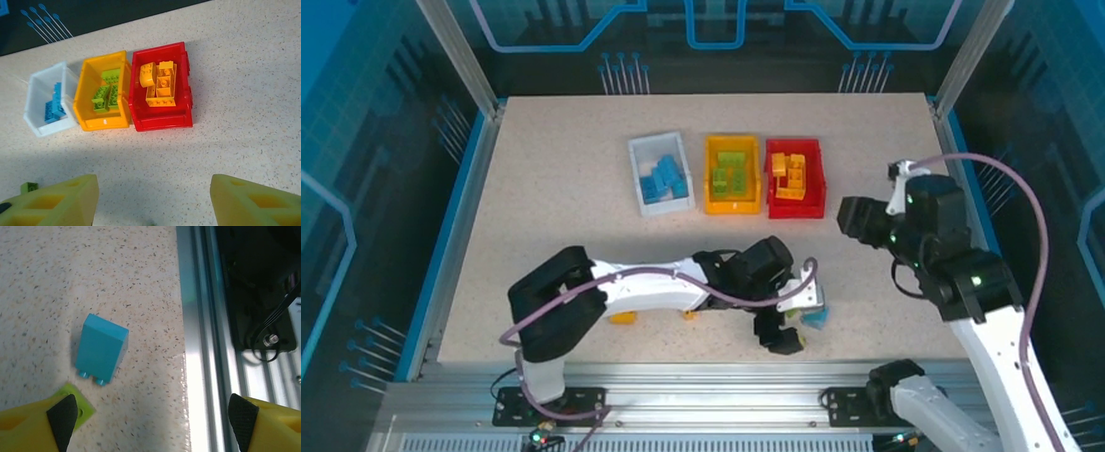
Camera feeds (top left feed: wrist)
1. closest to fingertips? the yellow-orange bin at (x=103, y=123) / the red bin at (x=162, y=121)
red bin
